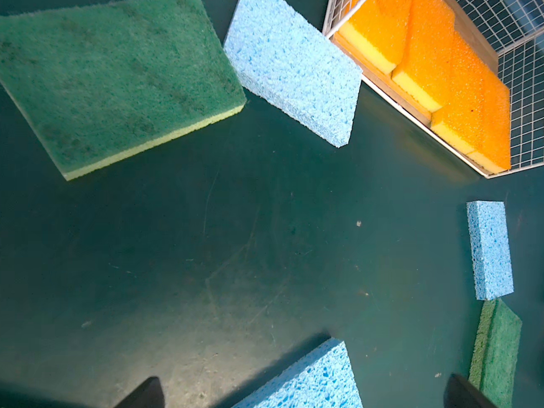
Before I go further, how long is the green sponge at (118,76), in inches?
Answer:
approx. 4.3 inches
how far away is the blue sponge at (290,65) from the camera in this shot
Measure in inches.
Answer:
approx. 8.5 inches
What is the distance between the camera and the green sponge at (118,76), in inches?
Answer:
approx. 6.0 inches
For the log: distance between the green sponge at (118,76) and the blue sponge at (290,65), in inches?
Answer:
approx. 4.6 inches
